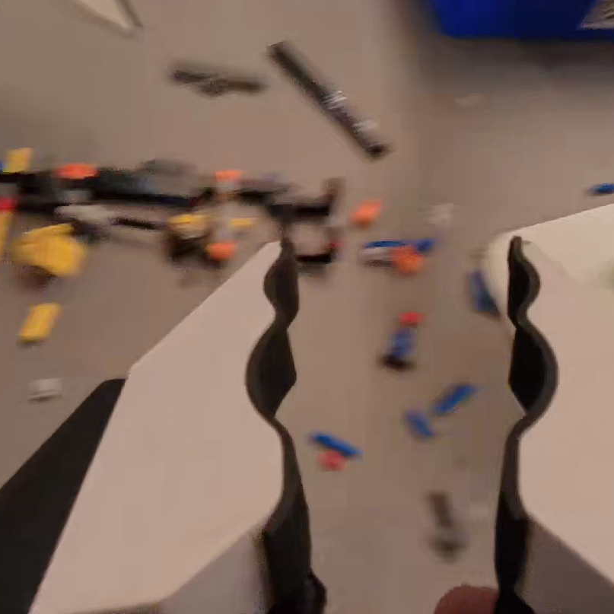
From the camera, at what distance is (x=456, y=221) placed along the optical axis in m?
0.362

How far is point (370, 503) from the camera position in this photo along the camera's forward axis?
28.5cm

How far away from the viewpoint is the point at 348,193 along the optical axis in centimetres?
36.3

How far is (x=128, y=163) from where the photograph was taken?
355 mm
